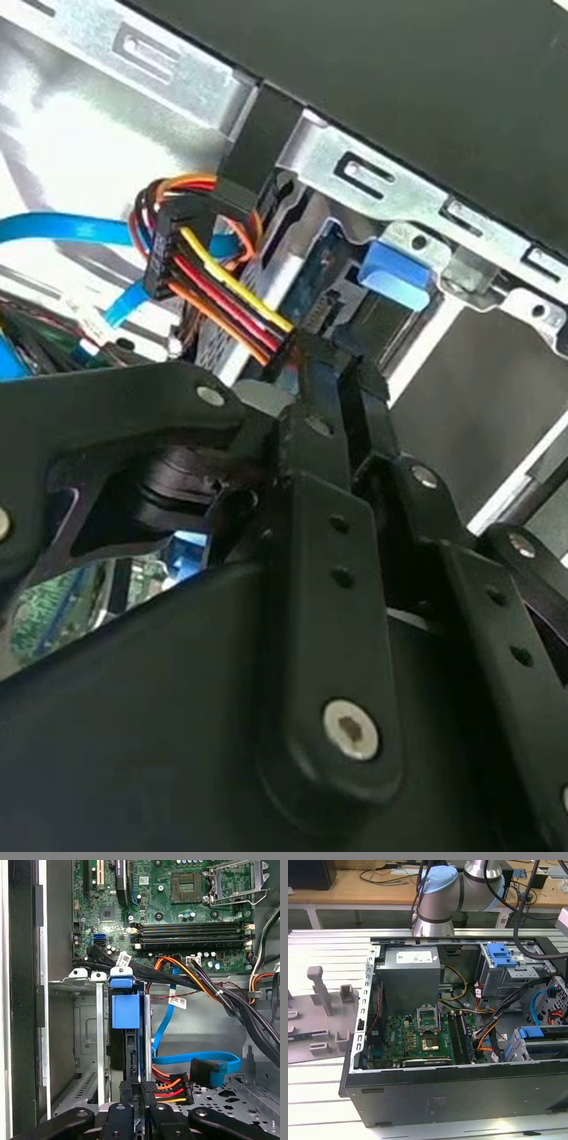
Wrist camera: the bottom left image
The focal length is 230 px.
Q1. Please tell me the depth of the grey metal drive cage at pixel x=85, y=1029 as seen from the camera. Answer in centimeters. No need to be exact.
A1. 33 centimeters

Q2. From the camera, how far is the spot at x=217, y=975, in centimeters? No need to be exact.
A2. 33 centimeters

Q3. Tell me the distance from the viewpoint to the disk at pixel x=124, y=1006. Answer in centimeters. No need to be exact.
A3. 18 centimeters

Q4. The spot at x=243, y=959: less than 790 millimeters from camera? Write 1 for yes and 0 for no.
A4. 1

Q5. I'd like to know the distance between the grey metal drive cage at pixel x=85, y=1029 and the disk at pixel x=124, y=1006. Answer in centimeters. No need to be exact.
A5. 17 centimeters

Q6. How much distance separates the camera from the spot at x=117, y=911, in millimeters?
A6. 322 millimeters

